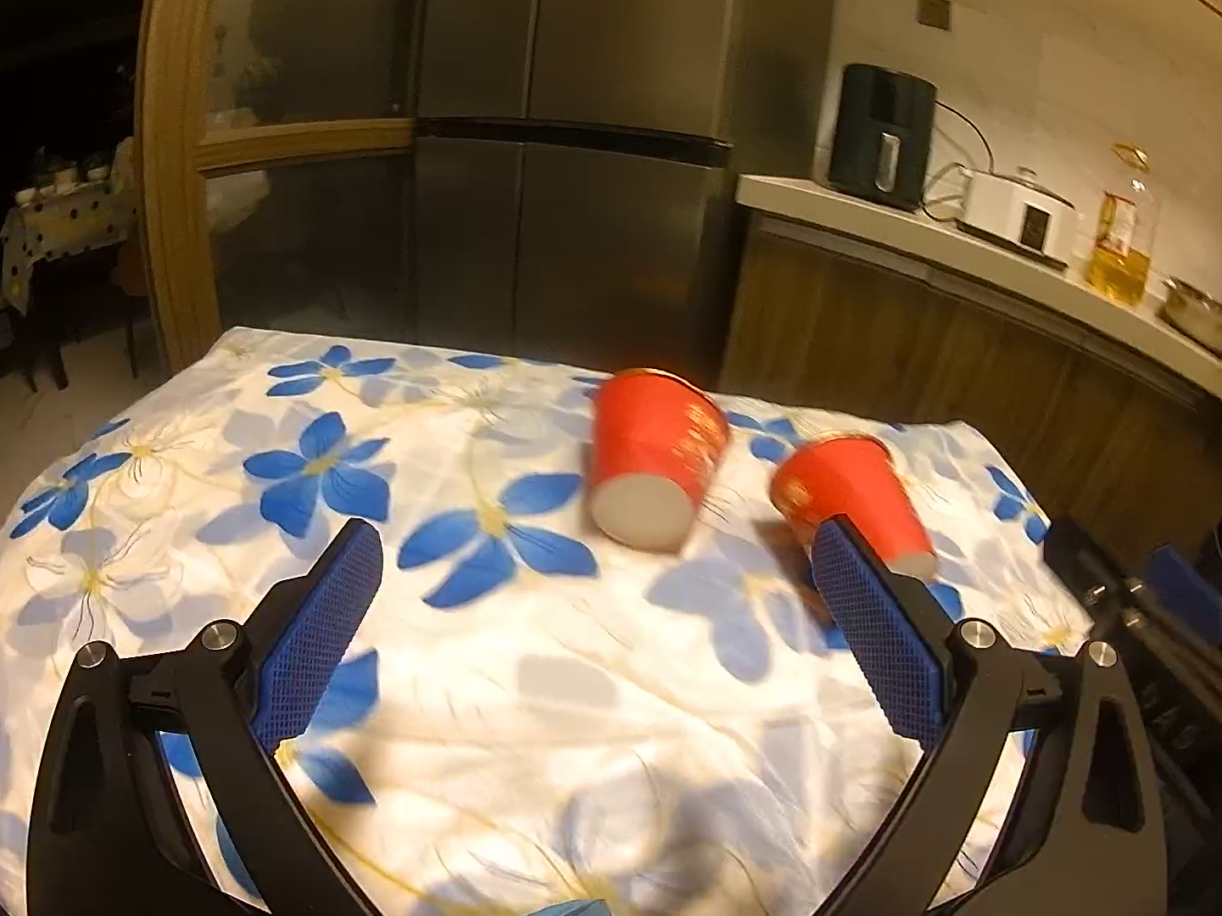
<question>What depth does the camera see the floral cloth seen at (555,712) at?
A. 3.6 centimeters
B. 16.7 centimeters
C. 10.1 centimeters
D. 6.0 centimeters</question>
<answer>B</answer>
<question>Before I do anything, I need to know how wide the red paper cup seen at (663,433) is.
A. 11.6 centimeters
B. 6.3 centimeters</question>
<answer>B</answer>
<question>What's the spatial distance between the red paper cup seen at (663,433) and the floral cloth seen at (555,712)?
A. 23.4 centimeters
B. 13.9 centimeters</question>
<answer>B</answer>
